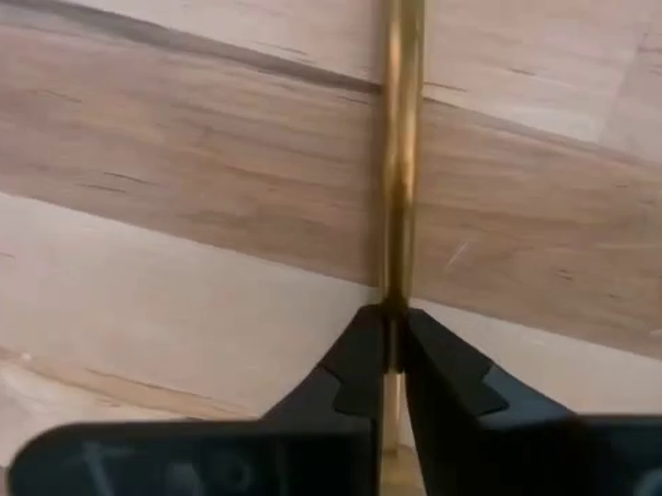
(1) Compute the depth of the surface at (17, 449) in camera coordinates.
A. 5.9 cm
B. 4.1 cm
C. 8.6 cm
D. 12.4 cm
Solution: D
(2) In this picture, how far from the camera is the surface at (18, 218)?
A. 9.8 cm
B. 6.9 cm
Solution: A
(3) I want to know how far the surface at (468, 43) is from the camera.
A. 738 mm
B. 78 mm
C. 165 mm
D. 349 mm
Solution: B
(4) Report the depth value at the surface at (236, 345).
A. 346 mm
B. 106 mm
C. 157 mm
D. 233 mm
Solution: B
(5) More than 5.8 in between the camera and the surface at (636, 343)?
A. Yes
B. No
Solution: B
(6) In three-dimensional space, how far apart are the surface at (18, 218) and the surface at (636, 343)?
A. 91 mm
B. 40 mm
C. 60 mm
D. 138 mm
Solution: D
